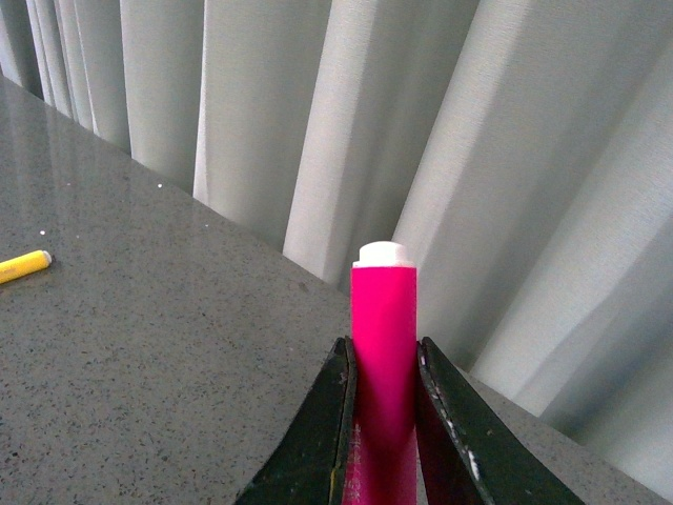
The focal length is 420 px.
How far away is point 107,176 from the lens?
531 mm

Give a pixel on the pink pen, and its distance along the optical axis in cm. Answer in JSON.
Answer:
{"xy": [385, 338], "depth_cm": 8.8}

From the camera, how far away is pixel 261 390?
32.1 centimetres

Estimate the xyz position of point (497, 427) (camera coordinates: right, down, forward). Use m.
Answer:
(0.027, 0.028, 0.069)

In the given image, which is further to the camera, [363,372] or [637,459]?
[637,459]

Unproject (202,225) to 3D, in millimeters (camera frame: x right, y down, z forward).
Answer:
(-157, -38, 489)

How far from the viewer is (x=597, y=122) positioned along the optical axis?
0.301m

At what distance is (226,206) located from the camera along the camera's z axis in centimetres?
51.8

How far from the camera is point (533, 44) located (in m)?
0.261

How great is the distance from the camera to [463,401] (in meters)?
0.075

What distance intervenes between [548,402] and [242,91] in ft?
1.372

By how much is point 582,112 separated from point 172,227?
1.336 ft

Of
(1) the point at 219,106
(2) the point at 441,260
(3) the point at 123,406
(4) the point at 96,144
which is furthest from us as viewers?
(4) the point at 96,144

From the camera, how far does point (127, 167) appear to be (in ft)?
1.837

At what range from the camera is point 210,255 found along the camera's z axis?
1.471ft

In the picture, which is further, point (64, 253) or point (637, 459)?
point (64, 253)

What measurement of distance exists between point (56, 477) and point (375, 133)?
342mm

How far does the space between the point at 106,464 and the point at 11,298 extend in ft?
0.594
